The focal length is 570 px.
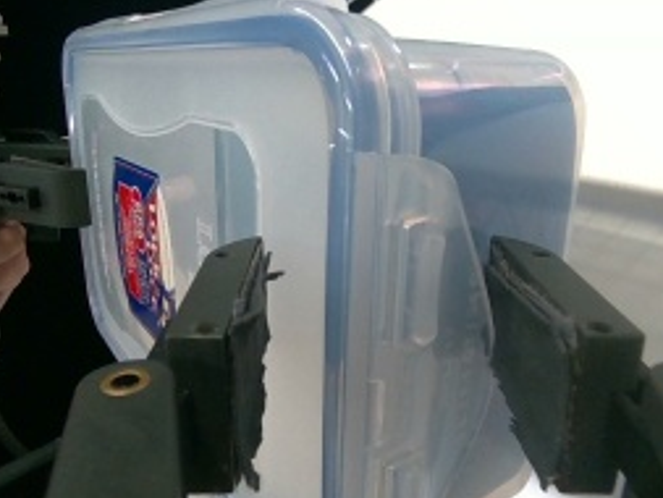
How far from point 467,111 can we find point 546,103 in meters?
0.02

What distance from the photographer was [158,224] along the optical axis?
0.19 m

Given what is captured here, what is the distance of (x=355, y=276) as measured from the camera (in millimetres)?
83

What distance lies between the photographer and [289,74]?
0.09 m

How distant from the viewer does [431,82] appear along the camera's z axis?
3.52 inches

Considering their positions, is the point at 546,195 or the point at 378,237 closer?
the point at 378,237

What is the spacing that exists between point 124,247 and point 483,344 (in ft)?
0.52

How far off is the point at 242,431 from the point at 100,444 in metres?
0.03

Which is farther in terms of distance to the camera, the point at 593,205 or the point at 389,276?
the point at 593,205

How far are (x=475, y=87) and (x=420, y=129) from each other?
0.02 metres

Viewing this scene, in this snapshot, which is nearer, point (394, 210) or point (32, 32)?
point (394, 210)

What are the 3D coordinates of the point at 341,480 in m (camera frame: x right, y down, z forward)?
(0.002, 0.036, 0.088)

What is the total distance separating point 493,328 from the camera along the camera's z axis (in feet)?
0.31

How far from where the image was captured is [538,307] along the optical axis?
3.12 inches

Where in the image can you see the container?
[208,134]

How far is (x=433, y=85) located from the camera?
89 millimetres

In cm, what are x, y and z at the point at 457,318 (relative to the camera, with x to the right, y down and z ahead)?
(2.0, 1.1, 9.2)

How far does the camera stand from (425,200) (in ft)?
0.28
